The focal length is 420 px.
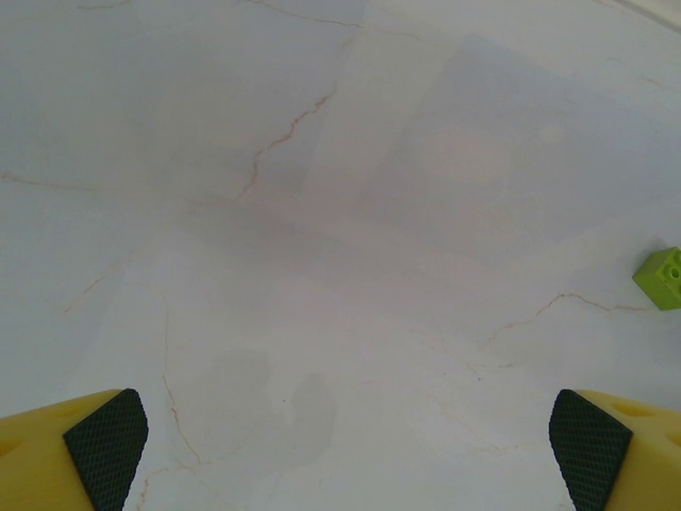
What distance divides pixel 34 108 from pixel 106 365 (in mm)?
152

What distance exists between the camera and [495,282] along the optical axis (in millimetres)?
272

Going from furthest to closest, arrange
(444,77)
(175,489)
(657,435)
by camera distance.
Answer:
1. (444,77)
2. (175,489)
3. (657,435)

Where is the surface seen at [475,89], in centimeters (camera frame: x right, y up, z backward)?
(10.0, 12.3, -31.1)

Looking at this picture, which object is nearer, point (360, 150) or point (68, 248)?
point (68, 248)

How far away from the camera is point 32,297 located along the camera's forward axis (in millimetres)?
210

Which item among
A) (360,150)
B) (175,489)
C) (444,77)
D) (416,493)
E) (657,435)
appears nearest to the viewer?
(657,435)

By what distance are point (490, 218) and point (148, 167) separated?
0.22 metres

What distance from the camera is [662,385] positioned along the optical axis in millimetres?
282

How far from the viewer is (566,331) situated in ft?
0.90

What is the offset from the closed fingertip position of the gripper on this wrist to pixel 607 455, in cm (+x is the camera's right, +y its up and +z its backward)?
(4.7, -0.2, 1.8)

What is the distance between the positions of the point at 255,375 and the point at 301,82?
0.618 feet

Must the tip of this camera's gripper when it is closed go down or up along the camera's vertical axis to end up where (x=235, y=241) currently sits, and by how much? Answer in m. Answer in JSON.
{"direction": "up", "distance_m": 0.043}

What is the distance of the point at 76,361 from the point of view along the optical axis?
0.680 ft

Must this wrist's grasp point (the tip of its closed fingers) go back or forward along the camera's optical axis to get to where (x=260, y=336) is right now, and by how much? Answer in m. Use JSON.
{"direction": "forward", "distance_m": 0.137}

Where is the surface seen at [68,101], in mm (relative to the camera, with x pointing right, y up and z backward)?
(-158, 89, -240)

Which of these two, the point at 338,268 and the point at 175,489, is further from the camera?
the point at 338,268

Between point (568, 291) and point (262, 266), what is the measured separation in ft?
0.68

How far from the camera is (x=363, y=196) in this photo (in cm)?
26.7

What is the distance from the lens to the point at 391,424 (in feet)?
0.77

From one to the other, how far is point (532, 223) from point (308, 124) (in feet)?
0.55

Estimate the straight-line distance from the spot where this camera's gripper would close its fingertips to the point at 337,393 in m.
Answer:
0.14

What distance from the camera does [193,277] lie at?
0.23 meters

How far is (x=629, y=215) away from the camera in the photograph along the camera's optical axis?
1.028ft

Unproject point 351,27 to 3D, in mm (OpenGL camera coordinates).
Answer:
(8, 164, -300)

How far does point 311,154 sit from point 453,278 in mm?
120

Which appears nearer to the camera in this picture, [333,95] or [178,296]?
[178,296]
